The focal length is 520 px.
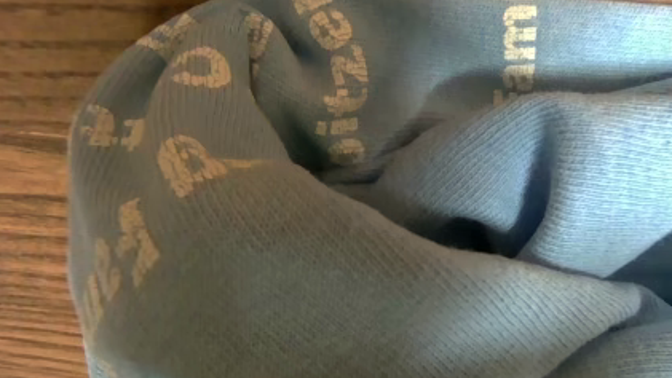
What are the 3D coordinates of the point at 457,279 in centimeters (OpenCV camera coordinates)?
(1.6, 1.2, 6.8)

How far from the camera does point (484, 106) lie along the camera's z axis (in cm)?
8.5

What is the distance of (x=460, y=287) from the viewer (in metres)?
0.068

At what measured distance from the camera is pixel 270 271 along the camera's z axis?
0.071 metres

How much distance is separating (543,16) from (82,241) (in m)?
0.080

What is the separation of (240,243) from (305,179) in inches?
0.49

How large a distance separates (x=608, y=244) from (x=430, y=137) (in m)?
0.035

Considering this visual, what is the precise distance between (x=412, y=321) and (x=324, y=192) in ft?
0.071

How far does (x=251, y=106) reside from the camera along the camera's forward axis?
3.22 inches

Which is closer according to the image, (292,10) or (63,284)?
(292,10)

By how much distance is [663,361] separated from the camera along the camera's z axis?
0.235ft

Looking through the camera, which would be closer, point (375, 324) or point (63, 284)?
point (375, 324)

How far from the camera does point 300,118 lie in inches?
3.46

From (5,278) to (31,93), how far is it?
0.163ft

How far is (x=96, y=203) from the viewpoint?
0.083 metres

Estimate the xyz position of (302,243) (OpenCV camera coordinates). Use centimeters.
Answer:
(-0.4, 0.7, 7.1)

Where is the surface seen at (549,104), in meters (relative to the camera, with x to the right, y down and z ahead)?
(0.032, -0.013, 0.076)

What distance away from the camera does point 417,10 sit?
8.0cm

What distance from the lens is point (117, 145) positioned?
8.5 centimetres

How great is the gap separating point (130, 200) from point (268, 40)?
32 mm

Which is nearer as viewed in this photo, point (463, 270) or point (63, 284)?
point (463, 270)
